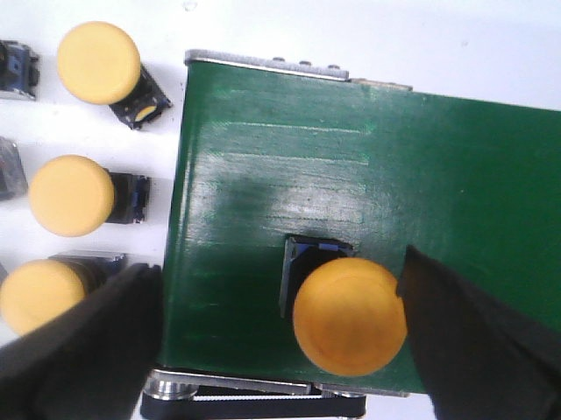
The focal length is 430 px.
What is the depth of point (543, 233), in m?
0.219
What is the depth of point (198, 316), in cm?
21.0
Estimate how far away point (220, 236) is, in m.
0.211
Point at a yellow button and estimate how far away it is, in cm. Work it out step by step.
Position in the image: (349, 315)
Edges: (340, 258), (357, 375)
Size in pixels = sqrt((357 - 340)**2 + (375 - 258)**2) = 118 px
Actual size ~ 3.8 cm
Distance = focal length * actual size / size in pixels = 430 * 3.8 / 118 = 13.8 cm
